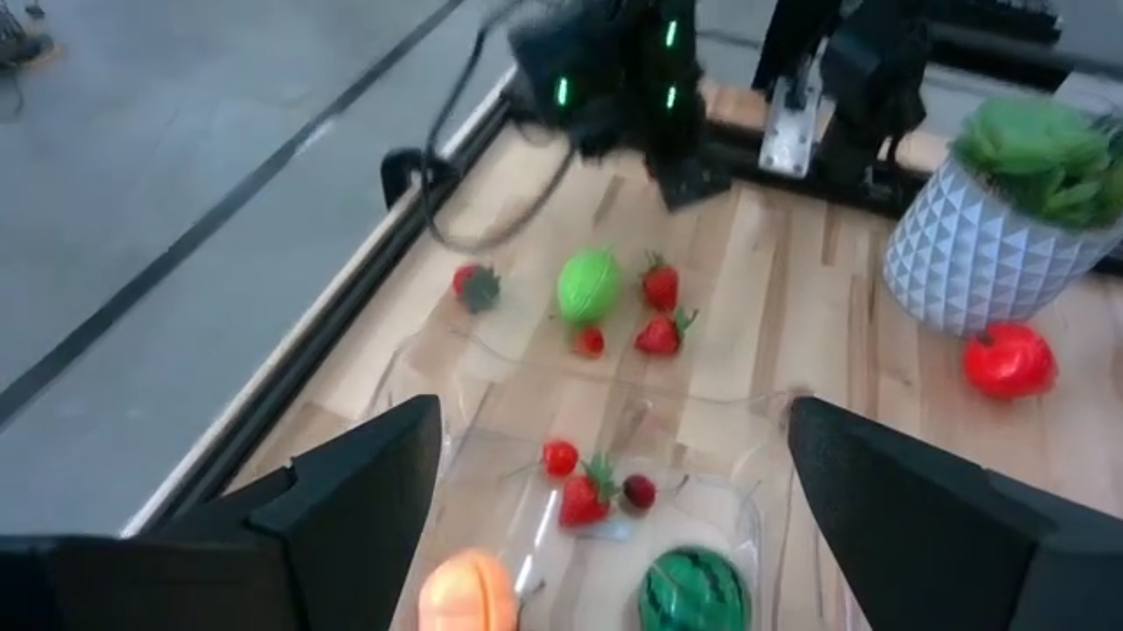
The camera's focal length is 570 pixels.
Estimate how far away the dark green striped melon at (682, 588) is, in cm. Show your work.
Physical size ~ 5.7 cm
Edge pixels: (639, 588), (746, 588)
Size in pixels = 746 - 639 = 107 px
Distance from the camera = focal length * physical size / size in pixels = 570 * 5.7 / 107 = 30.4 cm
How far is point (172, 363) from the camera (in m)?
1.413
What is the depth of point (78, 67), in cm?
222.3
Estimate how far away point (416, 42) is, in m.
2.457
